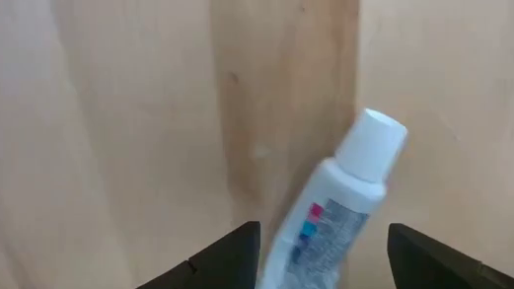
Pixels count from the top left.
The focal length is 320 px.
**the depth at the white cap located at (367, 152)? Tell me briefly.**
Looking through the camera, the white cap located at (367, 152) is about 9.3 centimetres away.

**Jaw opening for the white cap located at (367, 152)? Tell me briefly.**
The white cap located at (367, 152) is roughly 1.7 centimetres across.

